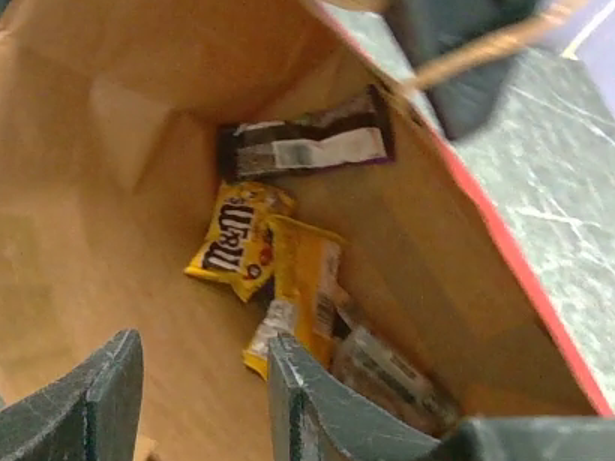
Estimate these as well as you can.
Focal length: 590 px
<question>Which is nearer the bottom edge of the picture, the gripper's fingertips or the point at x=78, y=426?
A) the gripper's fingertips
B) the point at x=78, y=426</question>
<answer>B</answer>
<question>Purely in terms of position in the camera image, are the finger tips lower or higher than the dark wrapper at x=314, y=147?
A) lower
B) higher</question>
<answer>A</answer>
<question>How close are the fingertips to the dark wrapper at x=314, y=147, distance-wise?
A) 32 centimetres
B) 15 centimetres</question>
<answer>A</answer>
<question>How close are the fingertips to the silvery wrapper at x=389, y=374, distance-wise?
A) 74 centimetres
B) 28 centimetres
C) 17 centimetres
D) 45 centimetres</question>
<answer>B</answer>
